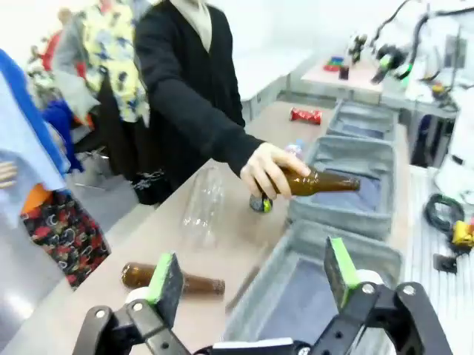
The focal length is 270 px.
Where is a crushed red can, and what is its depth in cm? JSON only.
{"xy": [313, 117], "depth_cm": 95.8}
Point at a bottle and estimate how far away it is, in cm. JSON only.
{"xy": [137, 274], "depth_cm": 44.4}
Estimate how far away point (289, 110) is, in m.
1.09
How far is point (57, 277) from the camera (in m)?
1.41
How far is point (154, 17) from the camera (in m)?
0.64
